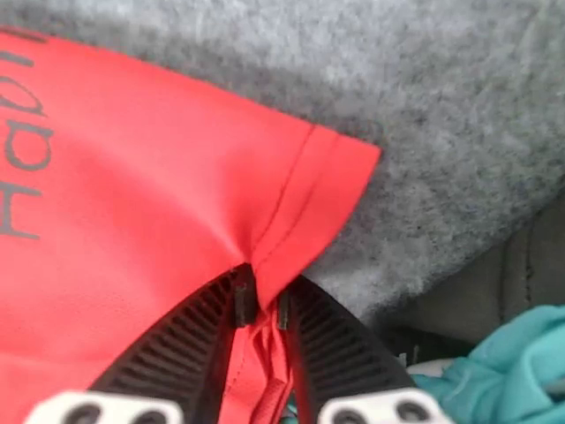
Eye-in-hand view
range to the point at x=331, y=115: 10.9 cm
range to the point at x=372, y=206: 12.3 cm
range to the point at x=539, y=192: 11.9 cm
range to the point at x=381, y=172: 11.8 cm
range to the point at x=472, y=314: 11.8 cm
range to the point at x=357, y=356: 9.0 cm
